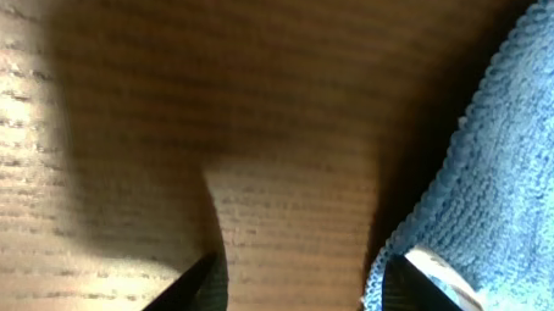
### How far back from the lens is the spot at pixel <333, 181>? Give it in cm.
I'd estimate 9.5cm.

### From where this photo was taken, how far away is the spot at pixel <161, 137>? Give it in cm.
8.0cm.

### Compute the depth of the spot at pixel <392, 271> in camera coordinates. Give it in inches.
Maybe 3.4in.

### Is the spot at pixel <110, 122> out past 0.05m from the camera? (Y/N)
Y

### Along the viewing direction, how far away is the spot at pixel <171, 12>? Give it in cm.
The spot at pixel <171, 12> sits about 6.9cm away.

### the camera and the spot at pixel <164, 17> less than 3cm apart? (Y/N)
N

